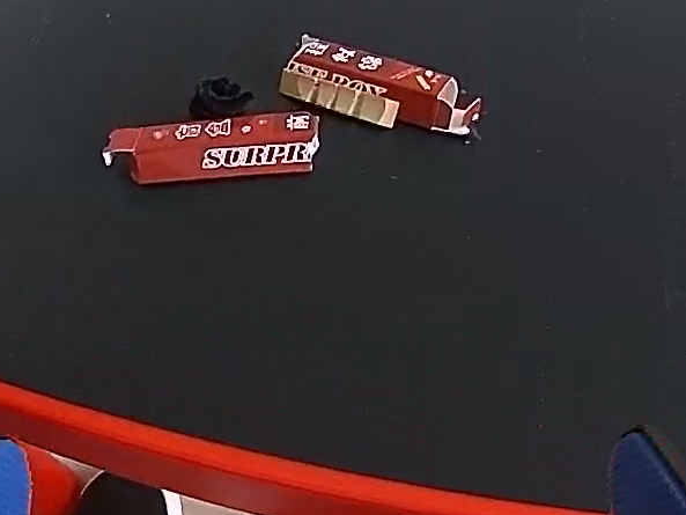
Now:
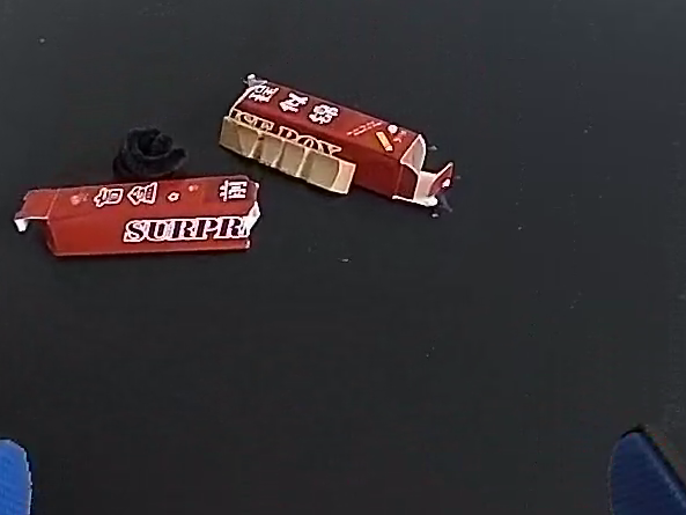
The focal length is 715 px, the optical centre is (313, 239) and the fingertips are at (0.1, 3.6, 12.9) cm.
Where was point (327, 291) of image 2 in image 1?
[380, 202]
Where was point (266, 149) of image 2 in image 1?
[321, 93]
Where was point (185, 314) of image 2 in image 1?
[259, 224]
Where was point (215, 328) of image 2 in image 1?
[286, 234]
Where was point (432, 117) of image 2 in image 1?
[460, 68]
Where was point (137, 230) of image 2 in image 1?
[214, 158]
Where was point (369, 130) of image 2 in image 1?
[409, 74]
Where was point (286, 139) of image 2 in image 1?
[338, 84]
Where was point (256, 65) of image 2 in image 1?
[308, 27]
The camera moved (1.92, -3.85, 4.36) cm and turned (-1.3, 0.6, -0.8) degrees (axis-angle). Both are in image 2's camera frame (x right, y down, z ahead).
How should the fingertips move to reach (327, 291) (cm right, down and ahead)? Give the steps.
Match in image 1: (380, 202)
Lens distortion: small
Without the rotation = (380, 202) rotated by (1.3, -0.6, 0.8) degrees = (373, 187)
Disparity in y = 187 - 291 = -104 px
Pixels from centre = 187 - 239 = -52 px
Depth = (focal length * move down - pixels from centre * move ahead) / disparity = (715 * (-3.85) - (-52) * 4.36) / (-104) = (-2752.75 - (-226.72)) / (-104) = -2526.03 / (-104) = 24.3 cm
Right of the camera = (x - centre x) * depth / focal length = (327 - 313) * 24.3 / 715 = 0.5 cm
Down from the camera = (y - centre y) * depth / focal length = (291 - 239) * 24.3 / 715 = 1.8 cm
From the fingertips = (right, down, depth) - fingertips = (0.5, 1.8, 24.3) - (0.1, 3.6, 12.9) = (0.4, -1.8, 11.4) cm
Between the fingers? no
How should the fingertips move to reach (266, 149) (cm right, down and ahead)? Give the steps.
Match in image 1: (321, 93)
Lens distortion: small
Without the rotation = (321, 93) rotated by (1.3, -0.6, 0.8) degrees = (316, 76)
Disparity in y = 76 - 149 = -73 px
Pixels from centre = 76 - 239 = -163 px
Depth = (focal length * move down - pixels from centre * move ahead) / disparity = (715 * (-3.85) - (-163) * 4.36) / (-73) = (-2752.75 - (-710.68)) / (-73) = -2042.07 / (-73) = 28.0 cm
Right of the camera = (x - centre x) * depth / focal length = (266 - 313) * 28.0 / 715 = -1.8 cm
Down from the camera = (y - centre y) * depth / focal length = (149 - 239) * 28.0 / 715 = -3.5 cm
From the fingertips = (right, down, depth) - fingertips = (-1.8, -3.5, 28.0) - (0.1, 3.6, 12.9) = (-1.9, -7.1, 15.1) cm
Between the fingers? no
